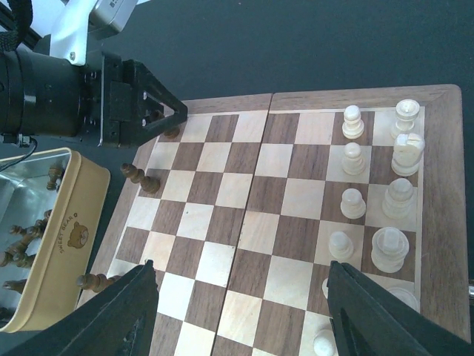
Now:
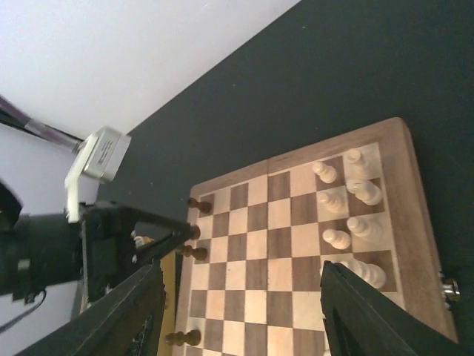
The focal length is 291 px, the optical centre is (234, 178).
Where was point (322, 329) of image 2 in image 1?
[303, 308]
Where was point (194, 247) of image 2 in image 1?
[145, 174]
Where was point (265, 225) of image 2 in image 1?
[251, 170]
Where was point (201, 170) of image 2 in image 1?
[172, 90]
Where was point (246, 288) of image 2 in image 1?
[207, 239]
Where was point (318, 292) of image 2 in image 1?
[308, 263]
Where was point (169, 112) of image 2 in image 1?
[144, 13]
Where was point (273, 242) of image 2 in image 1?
[258, 191]
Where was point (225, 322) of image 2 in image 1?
[167, 274]
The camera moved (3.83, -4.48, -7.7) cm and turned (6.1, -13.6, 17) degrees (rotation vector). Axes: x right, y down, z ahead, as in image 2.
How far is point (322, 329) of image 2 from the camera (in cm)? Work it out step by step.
Same point in image 1: (303, 308)
Lens distortion: small
With the camera's turn undone = (303, 308) rotated by (-6.1, 13.6, -17) degrees = (435, 322)
Disparity in x = 435 - 322 = 113 px
Pixels from centre = 435 - 234 = 201 px
Depth = (focal length · move right - pixels from centre · move ahead) / disparity = (291 · 3.83 - 201 · (-7.7)) / 113 = (1114.53 - (-1547.7)) / 113 = 2662.23 / 113 = 23.6 cm
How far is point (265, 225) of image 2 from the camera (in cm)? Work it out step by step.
Same point in image 1: (251, 170)
Lens distortion: small
With the camera's turn undone = (251, 170) rotated by (-6.1, 13.6, -17) degrees = (323, 186)
Disparity in x = 323 - 265 = 58 px
Pixels from centre = 323 - 234 = 89 px
Depth = (focal length · move right - pixels from centre · move ahead) / disparity = (291 · 3.83 - 89 · (-7.7)) / 58 = (1114.53 - (-685.3)) / 58 = 1799.83 / 58 = 31.0 cm
